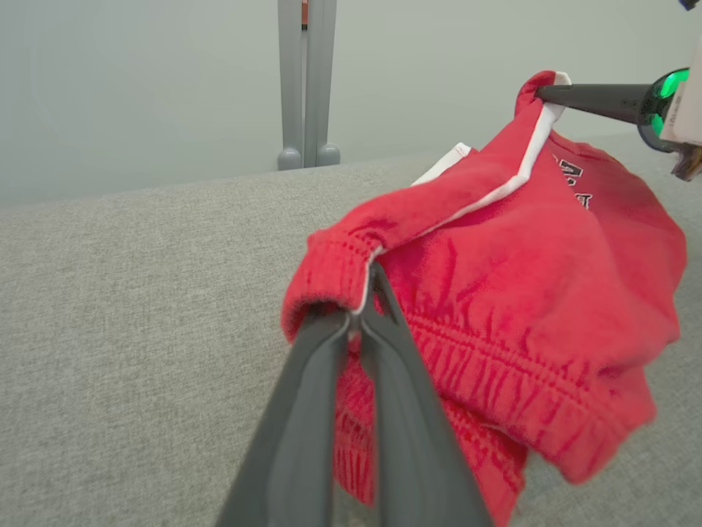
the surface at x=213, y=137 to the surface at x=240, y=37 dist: 15cm.
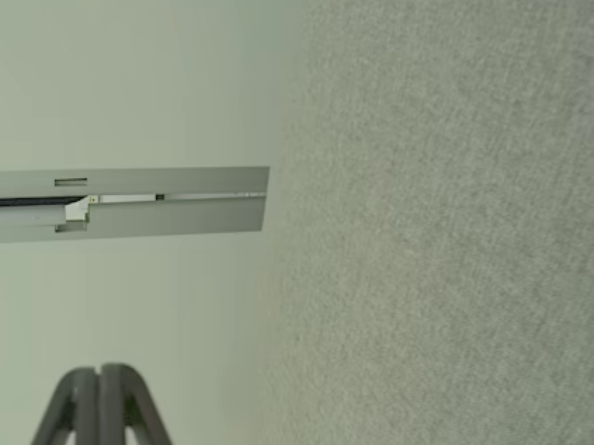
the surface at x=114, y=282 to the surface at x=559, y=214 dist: 64cm.
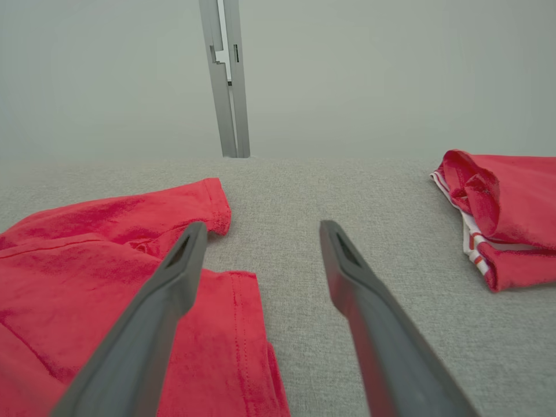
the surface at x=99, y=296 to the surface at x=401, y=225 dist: 26cm.
